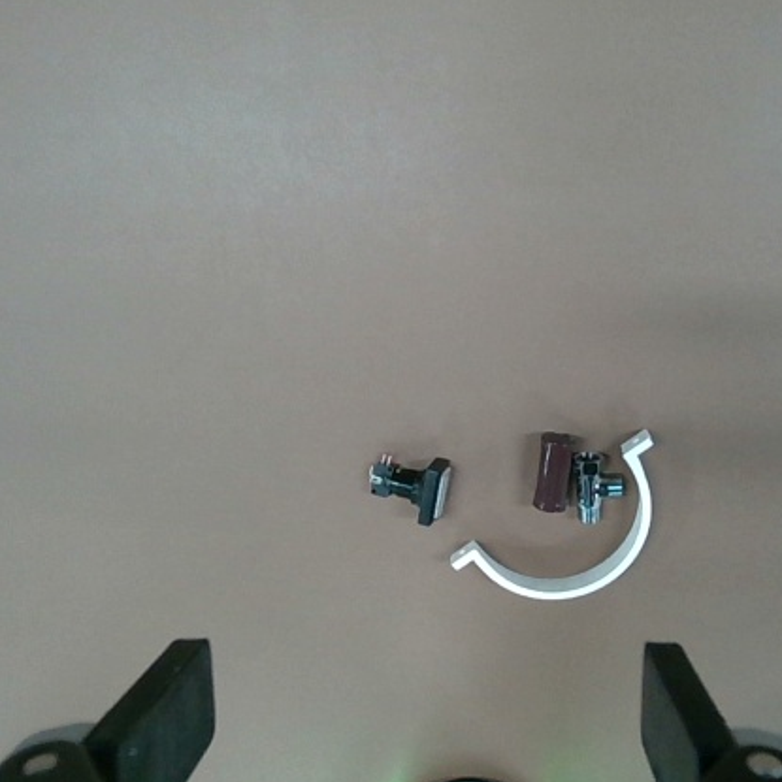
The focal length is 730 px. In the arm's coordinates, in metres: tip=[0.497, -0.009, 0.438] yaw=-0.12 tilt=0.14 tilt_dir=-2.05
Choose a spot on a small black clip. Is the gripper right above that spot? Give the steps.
Small black clip: pixel (413, 488)
Where the gripper would land: (487, 362)
Error right in the image ~ -0.062 m
Error up in the image ~ -0.102 m
Image right, in the arm's axes = (cos(yaw), sin(yaw)) = (cos(-0.12), sin(-0.12)) = (0.993, -0.120)
Image up, in the arm's axes = (-sin(yaw), cos(yaw)) = (0.120, 0.993)
Move = error right * image right + error up * image up = -0.062 * (0.993, -0.120) + (-0.102) * (0.120, 0.993) = (-0.074, -0.094) m
Goal = tip + move = (0.497, -0.009) + (-0.074, -0.094) = (0.423, -0.103) m
Length of the move = sqrt((-0.074)**2 + (-0.094)**2) = 0.120 m
Lined up (within 0.02 m)? 0.120 >= 0.02, so no
